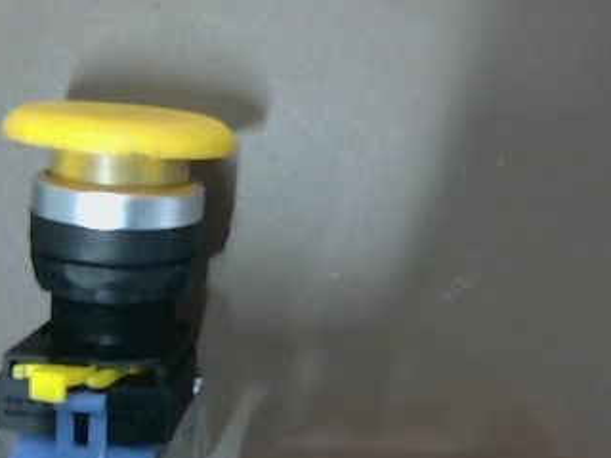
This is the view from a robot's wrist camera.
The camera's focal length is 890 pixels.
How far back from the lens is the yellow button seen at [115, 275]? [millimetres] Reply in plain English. The camera is 149 millimeters from the yellow button seen at [115, 275].
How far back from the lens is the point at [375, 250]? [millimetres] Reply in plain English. The camera is 177 millimeters from the point at [375, 250].
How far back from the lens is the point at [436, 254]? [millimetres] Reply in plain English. The camera is 176 millimeters from the point at [436, 254].
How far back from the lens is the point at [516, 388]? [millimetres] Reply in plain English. The camera is 180 millimeters from the point at [516, 388].
